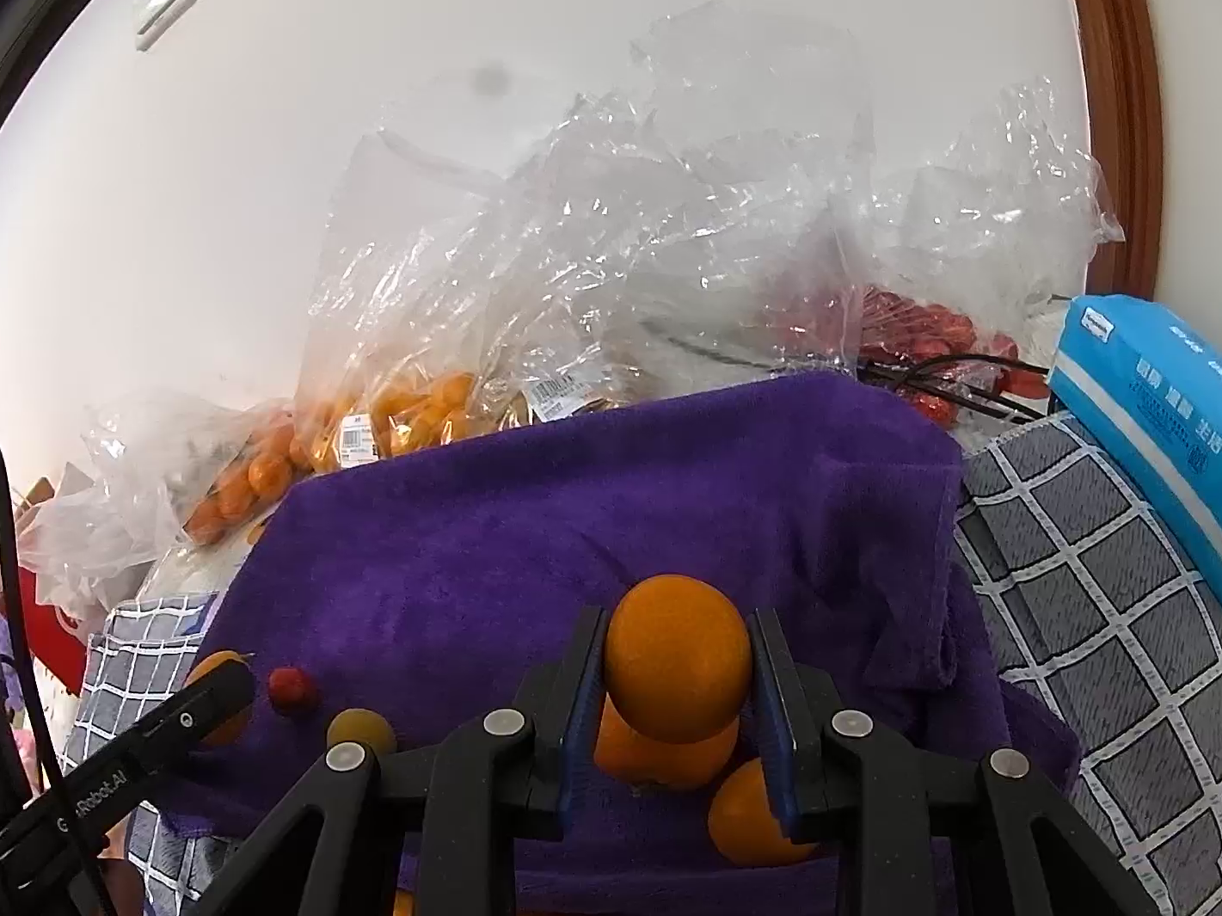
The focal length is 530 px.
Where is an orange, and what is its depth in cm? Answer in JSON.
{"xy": [675, 638], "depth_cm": 9.9}
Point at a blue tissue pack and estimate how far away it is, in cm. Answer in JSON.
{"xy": [1109, 366], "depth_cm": 17.5}
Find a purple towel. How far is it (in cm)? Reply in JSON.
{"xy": [421, 580], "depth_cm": 23.4}
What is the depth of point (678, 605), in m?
0.104
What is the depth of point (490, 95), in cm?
27.4
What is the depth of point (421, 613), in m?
0.217
